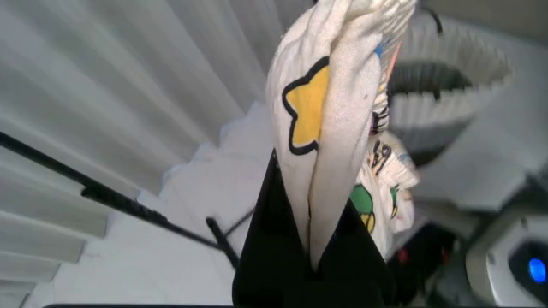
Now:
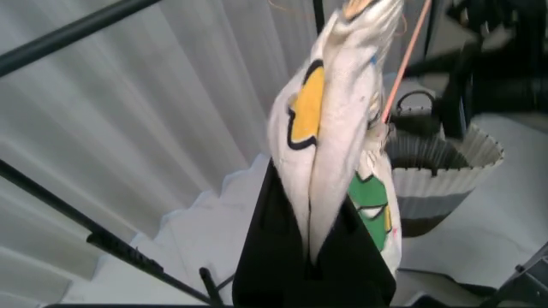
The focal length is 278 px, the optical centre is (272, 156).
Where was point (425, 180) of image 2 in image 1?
[428, 108]
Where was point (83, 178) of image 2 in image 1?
[75, 140]
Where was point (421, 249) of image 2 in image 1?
[427, 177]
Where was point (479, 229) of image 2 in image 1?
[483, 154]
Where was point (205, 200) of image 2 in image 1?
[205, 153]
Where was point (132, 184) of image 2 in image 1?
[127, 143]
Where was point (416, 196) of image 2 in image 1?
[419, 124]
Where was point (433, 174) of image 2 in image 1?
[436, 99]
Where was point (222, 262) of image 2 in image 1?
[227, 211]
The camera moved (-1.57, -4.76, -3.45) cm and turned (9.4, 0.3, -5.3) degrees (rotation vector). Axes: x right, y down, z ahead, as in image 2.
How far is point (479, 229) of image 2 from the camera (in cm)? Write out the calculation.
Same point in image 1: (483, 154)
Lens distortion: small
Corrected for the turn = (483, 154) rotated by (-9.4, -0.3, 5.3) degrees = (482, 220)
Parallax in y = 220 − 229 = -9 px, too small to triangulate
Depth by eye ≈ 112.1 cm
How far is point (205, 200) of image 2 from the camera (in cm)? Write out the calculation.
Same point in image 1: (205, 153)
Lens distortion: small
Corrected for the turn = (205, 153) rotated by (-9.4, -0.3, 5.3) degrees = (201, 193)
Parallax in y = 193 − 200 = -7 px, too small to triangulate
Depth by eye ≈ 156.6 cm
